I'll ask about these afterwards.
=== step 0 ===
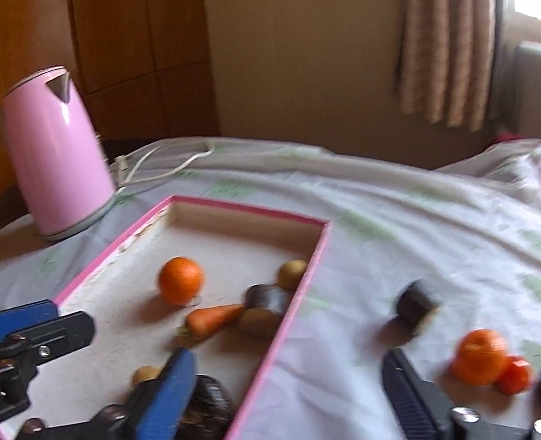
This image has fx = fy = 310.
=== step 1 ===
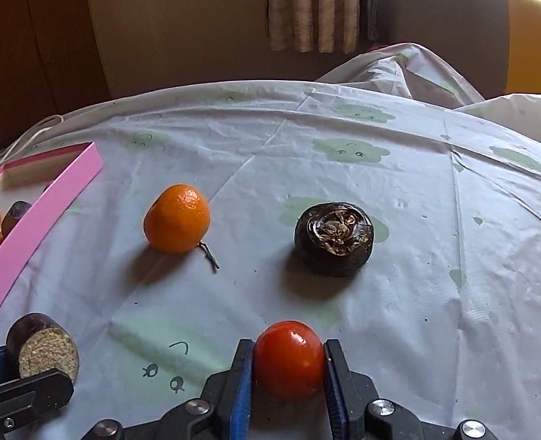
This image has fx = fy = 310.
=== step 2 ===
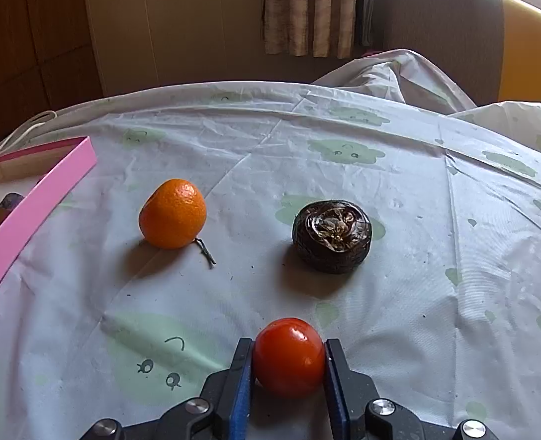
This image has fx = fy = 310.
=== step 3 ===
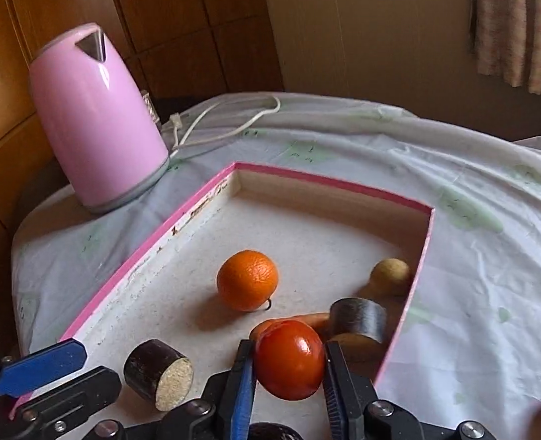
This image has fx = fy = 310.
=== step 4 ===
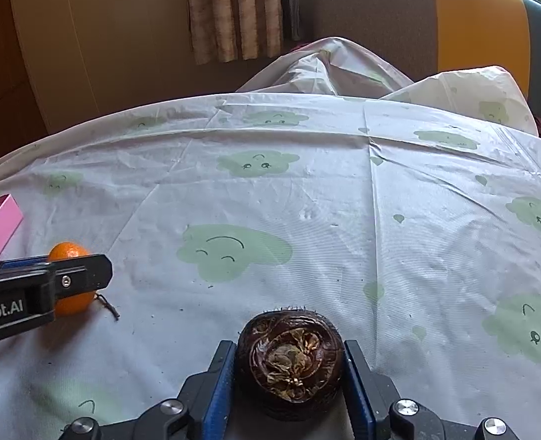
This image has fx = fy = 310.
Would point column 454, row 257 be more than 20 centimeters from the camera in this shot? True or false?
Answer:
false
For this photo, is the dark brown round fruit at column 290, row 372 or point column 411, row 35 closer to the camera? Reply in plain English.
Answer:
The dark brown round fruit at column 290, row 372 is in front.
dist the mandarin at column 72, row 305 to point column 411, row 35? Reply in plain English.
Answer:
They're about 101.2 centimeters apart.
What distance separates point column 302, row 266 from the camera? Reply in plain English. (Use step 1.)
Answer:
15.9 centimeters from the camera.
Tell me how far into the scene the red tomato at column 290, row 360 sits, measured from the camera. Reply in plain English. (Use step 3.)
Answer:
9.9 centimeters, roughly.
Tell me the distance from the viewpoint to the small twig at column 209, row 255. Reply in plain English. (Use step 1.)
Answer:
Roughly 17.1 centimeters.
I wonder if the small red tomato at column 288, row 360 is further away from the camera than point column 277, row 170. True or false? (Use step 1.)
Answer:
false
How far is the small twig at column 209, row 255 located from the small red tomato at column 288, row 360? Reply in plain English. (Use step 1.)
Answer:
Around 9.0 centimeters.
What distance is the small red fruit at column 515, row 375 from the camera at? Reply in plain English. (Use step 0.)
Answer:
13.6 centimeters, roughly.
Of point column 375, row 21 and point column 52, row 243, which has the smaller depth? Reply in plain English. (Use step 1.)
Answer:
That's point column 52, row 243.
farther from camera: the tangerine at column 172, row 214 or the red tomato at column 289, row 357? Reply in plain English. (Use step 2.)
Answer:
The tangerine is the more distant one.
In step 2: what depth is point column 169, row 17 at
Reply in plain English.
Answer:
It's 114.7 centimeters away.
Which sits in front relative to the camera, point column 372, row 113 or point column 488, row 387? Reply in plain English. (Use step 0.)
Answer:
Point column 488, row 387 is nearer the lens.
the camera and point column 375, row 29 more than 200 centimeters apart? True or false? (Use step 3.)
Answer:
false
